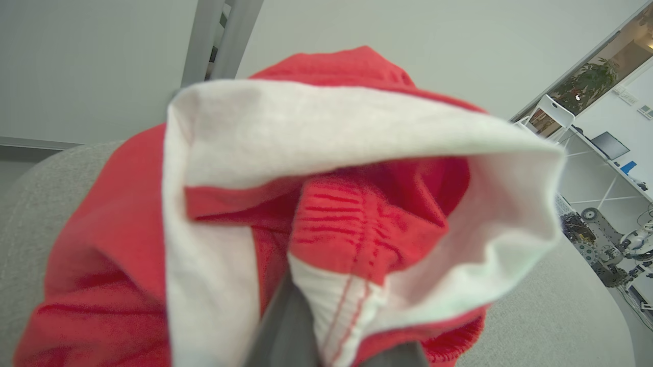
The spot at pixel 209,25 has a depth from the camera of 0.364 m.
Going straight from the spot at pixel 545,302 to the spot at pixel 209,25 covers 0.619 m.
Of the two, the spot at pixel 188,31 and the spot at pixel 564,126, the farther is the spot at pixel 564,126.
